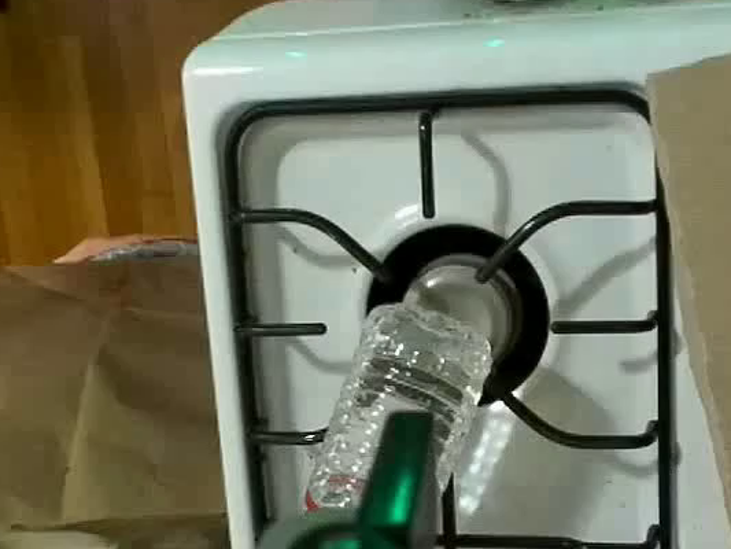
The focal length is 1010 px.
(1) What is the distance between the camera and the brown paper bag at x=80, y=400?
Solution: about 100.6 centimetres
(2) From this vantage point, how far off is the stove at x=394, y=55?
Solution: about 51.6 centimetres
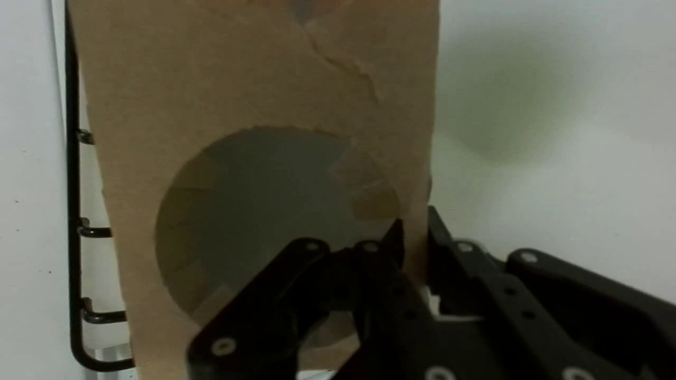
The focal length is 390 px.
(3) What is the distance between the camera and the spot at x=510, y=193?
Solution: about 32.7 centimetres
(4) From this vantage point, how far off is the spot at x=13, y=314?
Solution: about 26.0 centimetres
